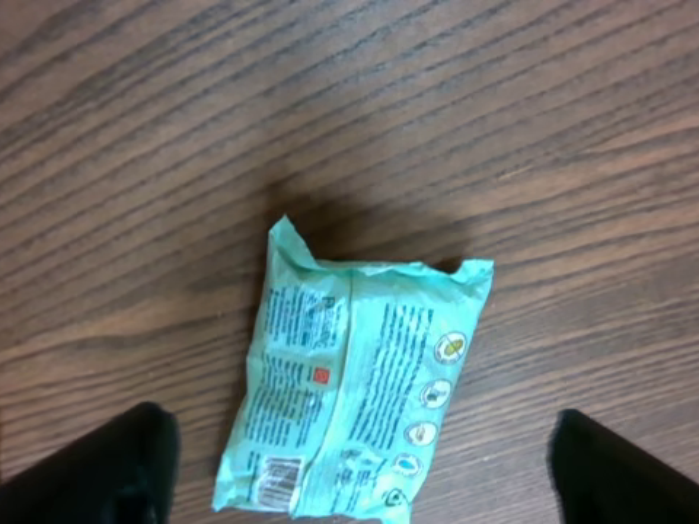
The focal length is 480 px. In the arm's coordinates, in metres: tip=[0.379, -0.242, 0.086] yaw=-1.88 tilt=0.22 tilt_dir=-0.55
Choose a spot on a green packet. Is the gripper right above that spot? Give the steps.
Green packet: at (364, 328)
Going straight down, the gripper lands at: (346, 325)
Gap right in the picture ≈ 0.006 m
Gap up in the picture ≈ -0.001 m
Picture right, in the arm's axes = (cos(yaw), sin(yaw)) = (cos(-1.88), sin(-1.88)) = (-0.304, -0.953)
Picture up, in the arm's axes = (-sin(yaw), cos(yaw)) = (0.953, -0.304)
Move = gap right · picture right + gap up · picture up = 0.006 · (-0.304, -0.953) + (-0.001) · (0.953, -0.304) = (-0.003, -0.005) m
Goal = tip + move = (0.379, -0.242) + (-0.003, -0.005) = (0.376, -0.247) m
Distance to move = √((-0.003)² + (-0.005)²) = 0.006 m
Lined up (within 0.02 m)? 0.006 < 0.02, so yes
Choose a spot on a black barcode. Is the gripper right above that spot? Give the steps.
Black barcode: at (277, 486)
Going straight down, the gripper lands at: (346, 325)
Gap right in the picture ≈ -0.027 m
Gap up in the picture ≈ -0.071 m
Picture right, in the arm's axes = (cos(yaw), sin(yaw)) = (cos(-1.88), sin(-1.88)) = (-0.304, -0.953)
Picture up, in the arm's axes = (-sin(yaw), cos(yaw)) = (0.953, -0.304)
Move = gap right · picture right + gap up · picture up = -0.027 · (-0.304, -0.953) + (-0.071) · (0.953, -0.304) = (-0.059, 0.047) m
Goal = tip + move = (0.379, -0.242) + (-0.059, 0.047) = (0.320, -0.195) m
Distance to move = √((-0.059)² + 0.047²) = 0.075 m
Lined up (within 0.02 m)? 0.075 ≥ 0.02, so no
